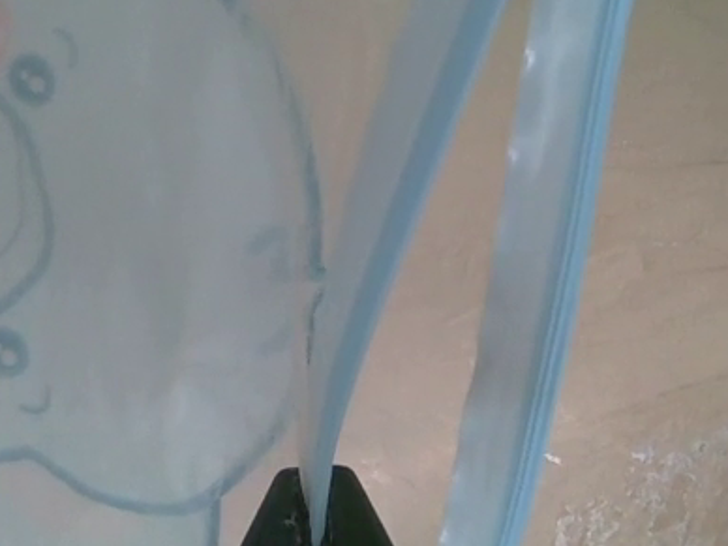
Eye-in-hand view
- Depth reading at pixel column 227, row 23? Roughly is fine. Use a full sentence.
- The distance between the lens and pixel column 227, row 23 is 10 inches.
- Of pixel column 49, row 182 and pixel column 554, row 372, is the latter farther from the camera? True or false?
- True.
- What's the spatial distance between pixel column 227, row 23 and pixel column 378, row 246? Roughly is fine. Use a full sentence.
- The distance from pixel column 227, row 23 to pixel column 378, row 246 is 4 inches.
- What's the depth to pixel column 372, row 227? Roughly is fine. Use a full sentence.
- Pixel column 372, row 227 is at a depth of 11 inches.
- Where along the depth axis is pixel column 250, row 64, counting from the camera? Roughly is fine. Use a full sentence.
- Pixel column 250, row 64 sits 10 inches from the camera.
- please estimate depth for pixel column 299, row 34
Roughly is fine. Use a full sentence.
- The depth of pixel column 299, row 34 is 10 inches.
